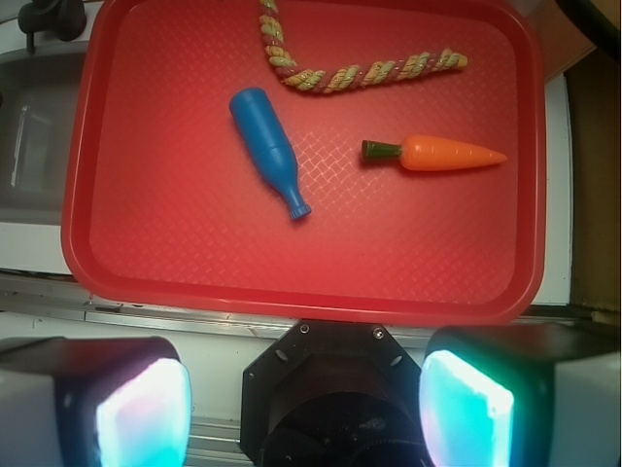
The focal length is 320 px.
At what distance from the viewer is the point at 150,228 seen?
0.917 ft

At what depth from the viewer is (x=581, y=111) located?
0.265 metres

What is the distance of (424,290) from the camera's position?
27.1cm

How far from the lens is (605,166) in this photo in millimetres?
244

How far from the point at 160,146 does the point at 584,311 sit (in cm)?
40.7

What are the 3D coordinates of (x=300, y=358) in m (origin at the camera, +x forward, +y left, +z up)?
(0.252, -0.004, -0.095)

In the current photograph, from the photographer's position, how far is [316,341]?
0.841 ft

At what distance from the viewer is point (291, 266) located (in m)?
0.275

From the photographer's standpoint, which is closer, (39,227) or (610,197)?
(610,197)

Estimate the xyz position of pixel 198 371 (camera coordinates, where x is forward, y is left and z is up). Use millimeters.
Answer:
(273, 84, -115)

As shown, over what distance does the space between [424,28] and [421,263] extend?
215 mm

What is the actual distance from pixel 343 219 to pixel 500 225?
13.7 centimetres

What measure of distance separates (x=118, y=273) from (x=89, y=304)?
0.039 metres

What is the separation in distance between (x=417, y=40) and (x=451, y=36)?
0.033 meters

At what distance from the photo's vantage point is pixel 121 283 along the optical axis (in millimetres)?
273

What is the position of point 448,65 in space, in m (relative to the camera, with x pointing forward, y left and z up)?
(0.268, -0.133, 0.150)

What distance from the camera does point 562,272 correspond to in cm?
27.0

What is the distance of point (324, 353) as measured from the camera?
0.830 feet

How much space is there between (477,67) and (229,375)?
1.157 feet
